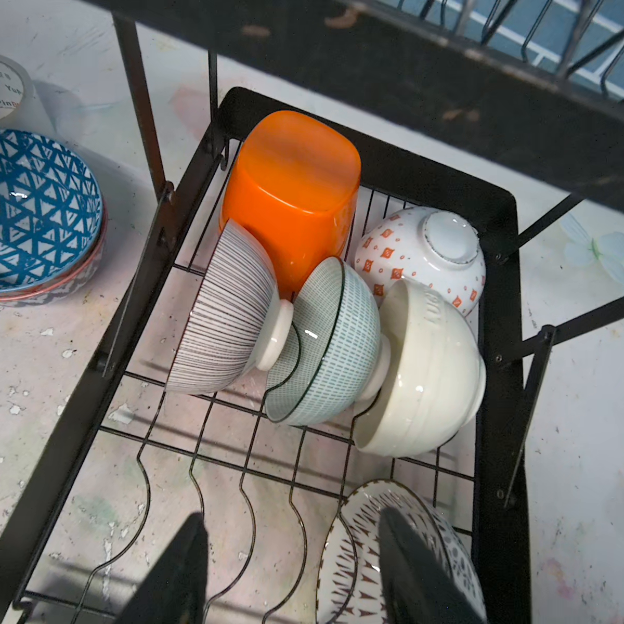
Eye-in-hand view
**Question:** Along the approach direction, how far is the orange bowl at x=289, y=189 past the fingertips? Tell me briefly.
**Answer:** I'd say 19.1 cm.

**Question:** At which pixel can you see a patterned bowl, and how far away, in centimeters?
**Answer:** x=349, y=545, 24.4 cm

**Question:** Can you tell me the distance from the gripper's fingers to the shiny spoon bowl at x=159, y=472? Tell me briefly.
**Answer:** This photo doesn't show any shiny spoon bowl.

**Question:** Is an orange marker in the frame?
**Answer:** No

